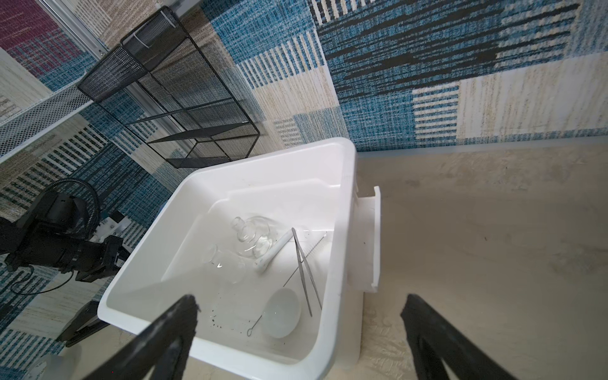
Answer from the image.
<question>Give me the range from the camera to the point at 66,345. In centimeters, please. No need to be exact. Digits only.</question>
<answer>53</answer>
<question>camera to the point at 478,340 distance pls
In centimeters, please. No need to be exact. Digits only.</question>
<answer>23</answer>
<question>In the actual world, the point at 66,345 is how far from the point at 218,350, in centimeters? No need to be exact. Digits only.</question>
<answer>67</answer>
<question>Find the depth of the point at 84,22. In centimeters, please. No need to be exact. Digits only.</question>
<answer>57</answer>
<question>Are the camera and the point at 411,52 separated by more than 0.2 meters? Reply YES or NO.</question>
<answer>YES</answer>
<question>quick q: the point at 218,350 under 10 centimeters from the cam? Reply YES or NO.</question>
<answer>NO</answer>
